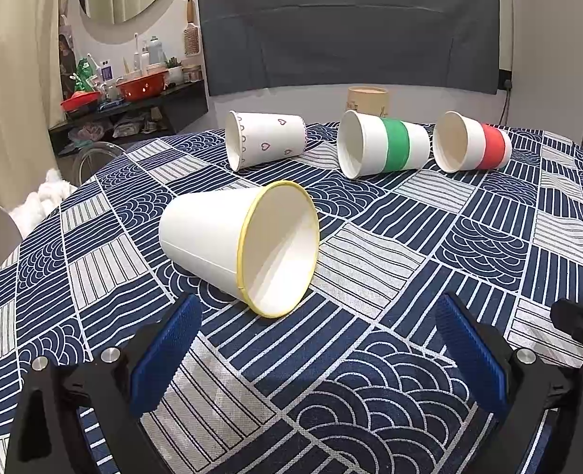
### Let me know the depth of the spot at x=388, y=229. (in centimetres) Digits only.
22.6

### From the camera, how far is the spot at x=548, y=174 in centimetres? Digits only.
28.1

### what is distance of the spot at x=417, y=145 to the camera
(in centimetres) Digits only.
28.1

### Less than 7 cm from the camera: is that where the spot at x=387, y=389 is?
Nope

### How far does the spot at x=398, y=130 lie from the point of view of this shot in centimetres? Digits only.
27.4

